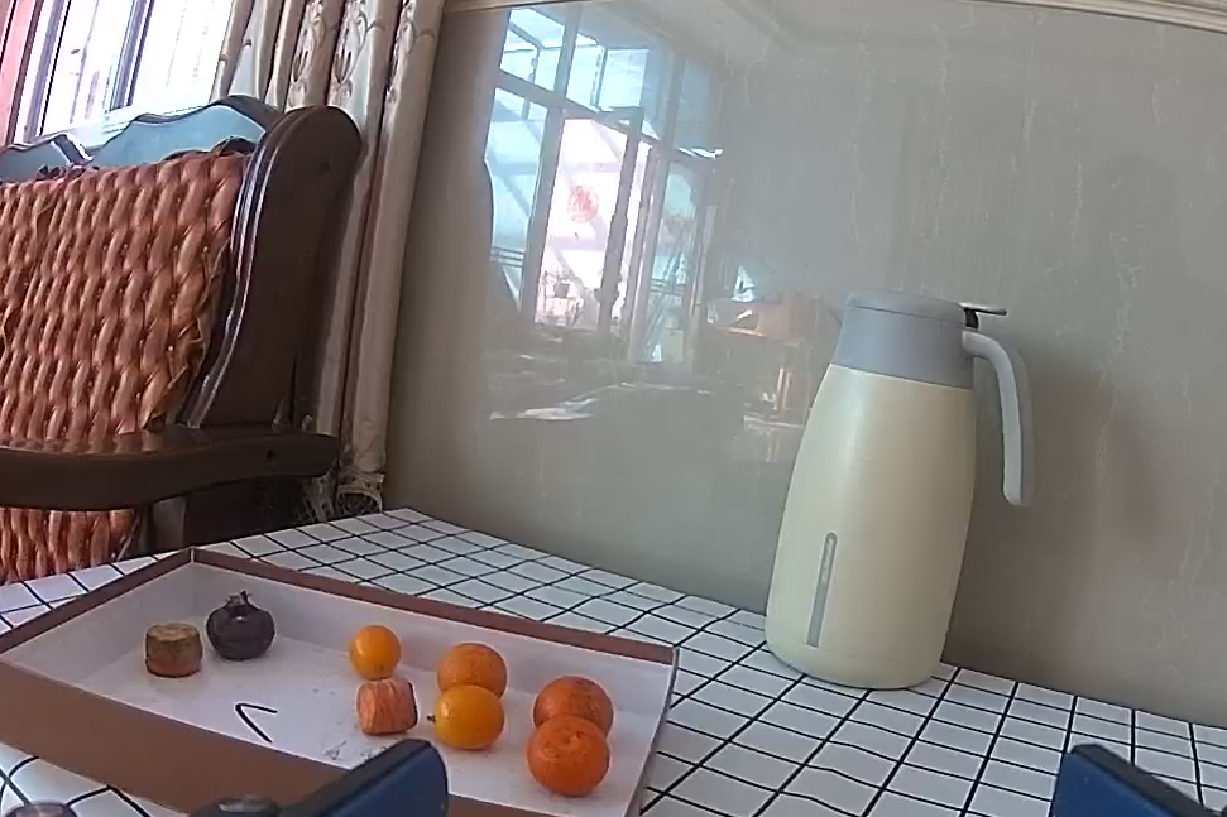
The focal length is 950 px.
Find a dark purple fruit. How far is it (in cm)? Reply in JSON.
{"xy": [241, 630], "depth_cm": 50.6}
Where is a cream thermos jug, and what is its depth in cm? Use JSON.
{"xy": [880, 491], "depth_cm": 63.5}
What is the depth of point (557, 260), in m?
0.880
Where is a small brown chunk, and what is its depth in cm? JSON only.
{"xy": [175, 647], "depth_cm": 46.3}
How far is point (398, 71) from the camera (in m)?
0.860
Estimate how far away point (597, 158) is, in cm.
85.2
